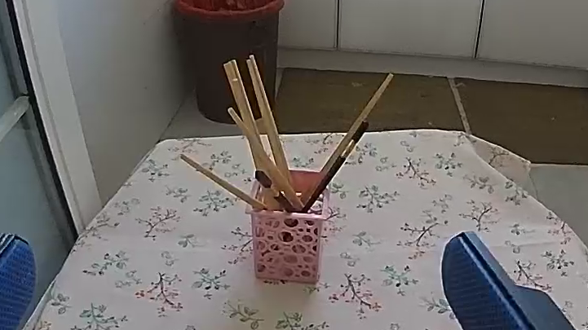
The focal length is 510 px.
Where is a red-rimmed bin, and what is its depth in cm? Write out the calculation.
Position in the image: (225, 22)
Edges: (184, 52), (276, 52)
Apparent size = 276 − 184 = 92 px
Actual size ≈ 22.0 cm
Distance from the camera = focal length × actual size / apparent size = 510 × 22.0 / 92 = 122.0 cm
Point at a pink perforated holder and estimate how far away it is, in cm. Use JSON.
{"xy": [284, 243], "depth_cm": 48.6}
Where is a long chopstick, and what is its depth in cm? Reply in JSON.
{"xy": [257, 206], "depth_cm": 46.7}
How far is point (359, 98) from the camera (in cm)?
132.9
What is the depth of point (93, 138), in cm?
89.1
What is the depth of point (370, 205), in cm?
60.3
